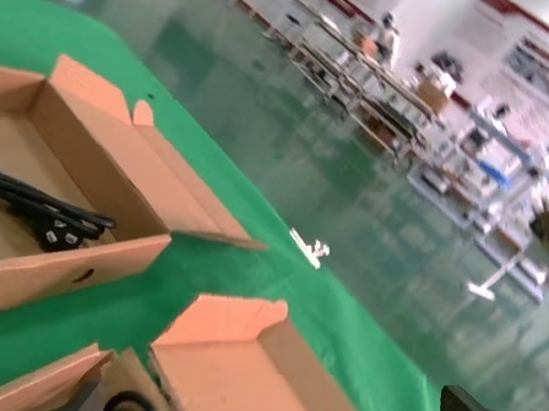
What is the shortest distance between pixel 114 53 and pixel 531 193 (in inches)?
163.30

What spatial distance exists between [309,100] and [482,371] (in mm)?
3091

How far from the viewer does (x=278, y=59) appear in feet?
17.245

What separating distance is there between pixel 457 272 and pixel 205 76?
2.328m

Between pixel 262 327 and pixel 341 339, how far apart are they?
0.142m

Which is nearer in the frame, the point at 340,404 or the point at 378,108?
the point at 340,404

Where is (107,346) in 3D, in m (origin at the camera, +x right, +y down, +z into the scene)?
(-0.135, 0.115, 0.384)

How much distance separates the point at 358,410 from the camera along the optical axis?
1.688 ft

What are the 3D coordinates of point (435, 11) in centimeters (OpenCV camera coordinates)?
(159.3, -192.4, 476.6)

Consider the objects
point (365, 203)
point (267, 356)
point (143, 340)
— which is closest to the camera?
point (143, 340)

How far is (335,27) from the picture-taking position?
5.111 metres

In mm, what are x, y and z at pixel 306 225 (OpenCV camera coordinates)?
(176, 111, 2663)

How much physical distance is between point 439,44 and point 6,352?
503.2 centimetres

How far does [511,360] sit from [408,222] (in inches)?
48.11

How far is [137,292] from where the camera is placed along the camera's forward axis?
1.480ft

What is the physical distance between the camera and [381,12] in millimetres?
4989

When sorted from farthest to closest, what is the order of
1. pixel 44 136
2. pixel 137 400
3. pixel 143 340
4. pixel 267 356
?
pixel 44 136
pixel 267 356
pixel 143 340
pixel 137 400

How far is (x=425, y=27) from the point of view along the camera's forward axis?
479.5 centimetres

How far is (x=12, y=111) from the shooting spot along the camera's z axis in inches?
21.02

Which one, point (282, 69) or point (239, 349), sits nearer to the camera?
point (239, 349)

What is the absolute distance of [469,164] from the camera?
14.712 feet

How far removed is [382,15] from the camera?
4973 mm

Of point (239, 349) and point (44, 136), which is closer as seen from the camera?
point (239, 349)
